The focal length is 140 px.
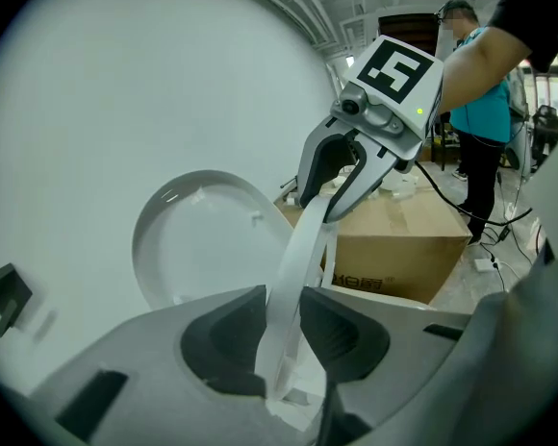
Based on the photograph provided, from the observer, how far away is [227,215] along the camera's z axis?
12.64 inches

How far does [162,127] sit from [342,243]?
69.8 cm

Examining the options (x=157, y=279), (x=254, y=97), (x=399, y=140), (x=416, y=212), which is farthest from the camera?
(x=254, y=97)

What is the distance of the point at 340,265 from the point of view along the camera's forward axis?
1.655 ft

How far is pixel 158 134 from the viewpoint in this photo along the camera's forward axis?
1.100 feet

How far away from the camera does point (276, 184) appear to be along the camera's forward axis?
790 millimetres

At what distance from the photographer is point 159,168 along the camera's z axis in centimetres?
35.9

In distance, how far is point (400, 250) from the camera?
0.352 metres

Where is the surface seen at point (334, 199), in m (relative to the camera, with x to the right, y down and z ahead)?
(0.058, -0.024, 0.145)

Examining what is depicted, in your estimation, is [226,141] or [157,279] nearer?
[157,279]

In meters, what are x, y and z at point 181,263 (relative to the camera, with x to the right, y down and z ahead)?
(-0.176, 0.075, 0.233)

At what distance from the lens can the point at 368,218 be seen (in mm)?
455

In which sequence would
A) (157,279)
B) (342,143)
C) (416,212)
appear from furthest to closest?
(416,212)
(157,279)
(342,143)

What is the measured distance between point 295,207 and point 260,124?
484 mm

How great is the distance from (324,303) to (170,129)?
593 millimetres

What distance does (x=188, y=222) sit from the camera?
25.2cm

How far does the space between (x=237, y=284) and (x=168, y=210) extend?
209mm

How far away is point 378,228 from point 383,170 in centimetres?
36.3

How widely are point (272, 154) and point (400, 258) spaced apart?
759 millimetres

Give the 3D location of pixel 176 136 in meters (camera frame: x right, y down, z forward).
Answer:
(-0.345, -0.283, 0.384)

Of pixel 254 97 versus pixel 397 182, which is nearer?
pixel 397 182

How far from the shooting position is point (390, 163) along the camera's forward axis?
4.26 inches

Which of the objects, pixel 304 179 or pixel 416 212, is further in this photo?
pixel 416 212
